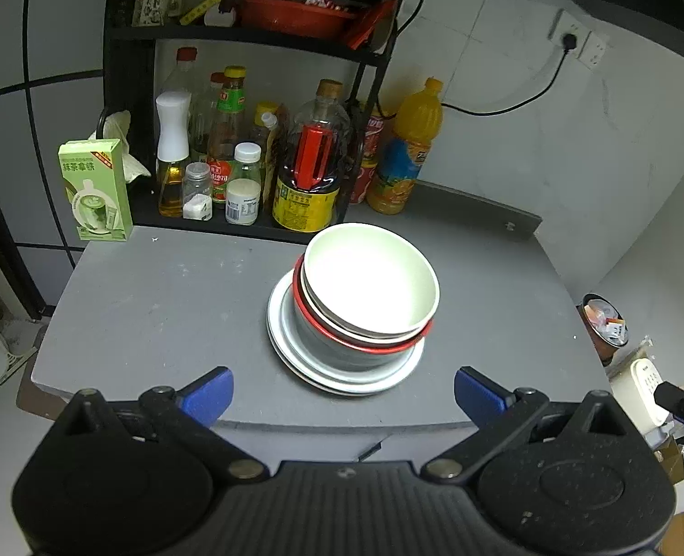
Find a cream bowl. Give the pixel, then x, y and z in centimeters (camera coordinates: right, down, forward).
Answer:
(372, 281), at (3.6, 0.4, 40.8)

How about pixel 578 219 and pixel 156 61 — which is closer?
pixel 156 61

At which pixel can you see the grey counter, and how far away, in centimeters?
(167, 304), 41.2 centimeters

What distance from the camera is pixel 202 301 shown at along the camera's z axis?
1.411ft

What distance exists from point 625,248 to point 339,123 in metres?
1.165

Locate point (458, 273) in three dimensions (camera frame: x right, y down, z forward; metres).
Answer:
(0.218, -0.009, 0.614)

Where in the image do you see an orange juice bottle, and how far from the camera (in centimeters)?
[408, 153], 57.2 centimeters

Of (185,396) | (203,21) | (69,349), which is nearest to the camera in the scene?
(185,396)

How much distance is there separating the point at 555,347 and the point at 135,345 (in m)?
0.693

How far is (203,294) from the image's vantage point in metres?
0.439

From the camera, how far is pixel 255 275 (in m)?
0.485

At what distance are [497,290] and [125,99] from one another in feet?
2.542

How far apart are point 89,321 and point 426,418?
460 mm

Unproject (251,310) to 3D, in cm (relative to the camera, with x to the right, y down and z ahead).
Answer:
(-12.1, 4.2, 44.5)

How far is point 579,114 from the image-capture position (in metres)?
0.578

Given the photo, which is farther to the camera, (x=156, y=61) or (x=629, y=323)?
(x=629, y=323)

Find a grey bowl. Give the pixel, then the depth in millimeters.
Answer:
(344, 345), 332 millimeters

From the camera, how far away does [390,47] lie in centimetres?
36.2

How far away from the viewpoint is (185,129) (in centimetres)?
42.4

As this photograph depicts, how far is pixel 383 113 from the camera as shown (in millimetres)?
559

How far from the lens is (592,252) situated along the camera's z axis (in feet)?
3.074
